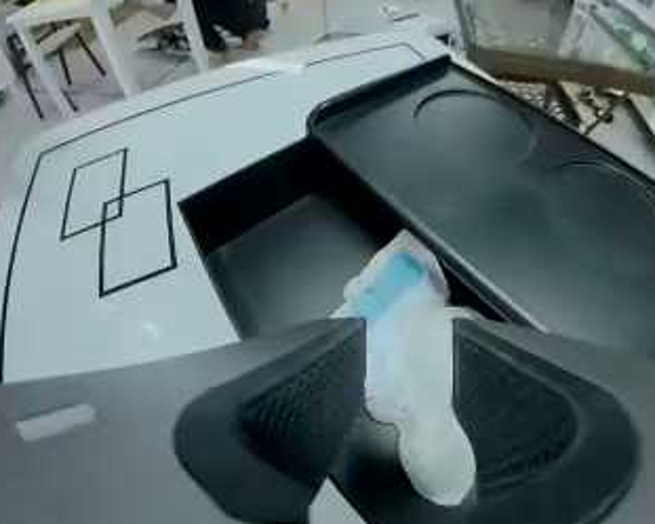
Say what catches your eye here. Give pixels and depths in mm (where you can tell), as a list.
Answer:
- packet [386,291]
- drawer [266,253]: 220 mm

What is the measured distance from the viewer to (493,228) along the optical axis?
0.143 metres

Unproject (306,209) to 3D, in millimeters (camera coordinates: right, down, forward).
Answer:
(-16, -37, 232)

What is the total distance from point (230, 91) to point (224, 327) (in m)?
0.274

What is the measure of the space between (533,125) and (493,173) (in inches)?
2.36

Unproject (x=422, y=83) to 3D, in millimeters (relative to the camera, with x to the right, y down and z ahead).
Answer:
(66, -130, 200)

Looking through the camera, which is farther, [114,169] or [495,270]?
[114,169]

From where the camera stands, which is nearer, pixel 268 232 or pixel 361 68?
pixel 268 232

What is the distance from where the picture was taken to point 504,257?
0.137 metres

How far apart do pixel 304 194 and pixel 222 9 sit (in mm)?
1998

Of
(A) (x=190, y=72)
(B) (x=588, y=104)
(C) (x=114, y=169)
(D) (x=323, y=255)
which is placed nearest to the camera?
(D) (x=323, y=255)

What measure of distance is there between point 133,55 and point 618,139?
360.7 centimetres

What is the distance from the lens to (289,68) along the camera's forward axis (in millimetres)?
358

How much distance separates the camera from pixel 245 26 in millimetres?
1669

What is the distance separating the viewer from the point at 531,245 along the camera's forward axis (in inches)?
5.36

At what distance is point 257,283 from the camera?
8.34 inches

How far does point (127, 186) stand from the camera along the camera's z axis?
28.8 cm

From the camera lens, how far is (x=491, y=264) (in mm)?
137
